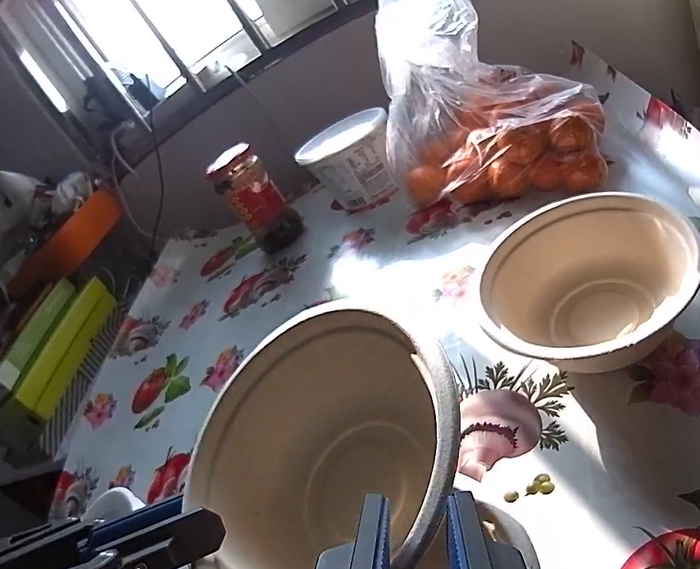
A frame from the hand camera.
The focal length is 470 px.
Query: Distance from camera: which is greater, pixel (675, 528) or pixel (352, 8)?
Result: pixel (352, 8)
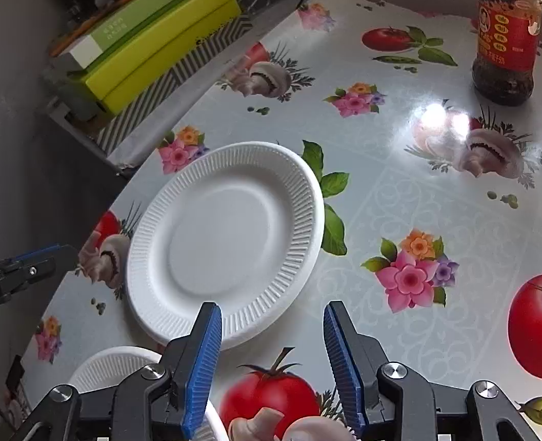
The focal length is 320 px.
Query: Distance from camera: which is greater, pixel (82, 169) or pixel (301, 110)?
Result: pixel (82, 169)
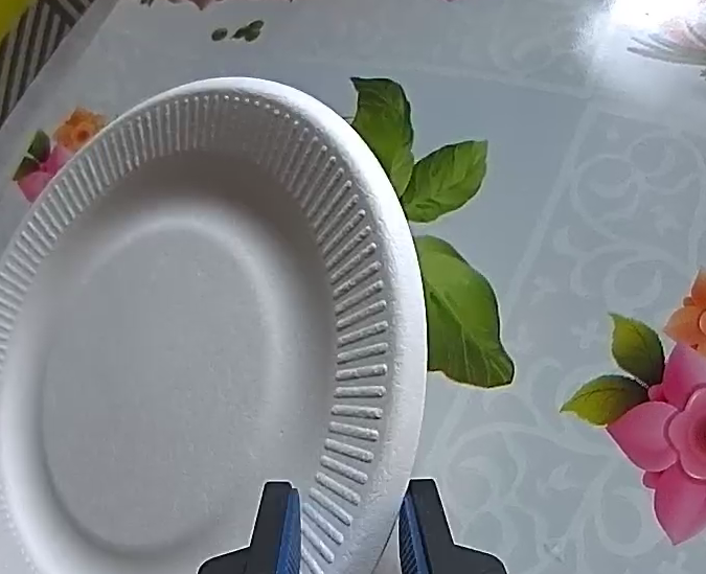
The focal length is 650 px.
Query: Distance from camera: which is greater, pixel (4, 205) or pixel (627, 193)?
Result: pixel (4, 205)
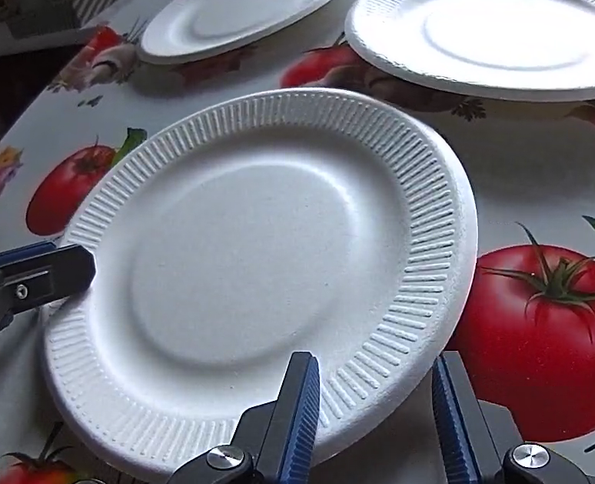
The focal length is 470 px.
Query: Distance from camera: which is greater, pixel (226, 252) or pixel (266, 374)?
Result: pixel (226, 252)
